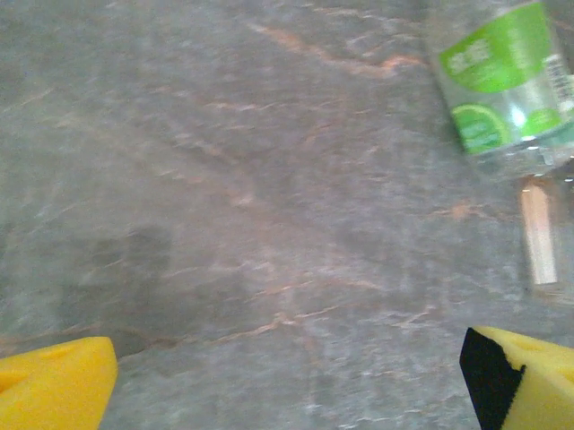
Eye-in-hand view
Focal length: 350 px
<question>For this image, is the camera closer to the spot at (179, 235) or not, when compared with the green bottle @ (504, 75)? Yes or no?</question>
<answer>Yes.</answer>
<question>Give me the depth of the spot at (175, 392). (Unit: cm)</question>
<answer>17 centimeters.</answer>
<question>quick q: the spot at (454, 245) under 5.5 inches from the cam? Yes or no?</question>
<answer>No.</answer>
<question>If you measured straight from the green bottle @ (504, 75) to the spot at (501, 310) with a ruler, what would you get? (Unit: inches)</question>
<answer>6 inches.</answer>
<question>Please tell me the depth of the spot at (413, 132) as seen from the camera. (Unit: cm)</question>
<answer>24 centimeters.</answer>
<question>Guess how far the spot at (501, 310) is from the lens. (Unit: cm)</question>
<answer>26 centimeters.</answer>
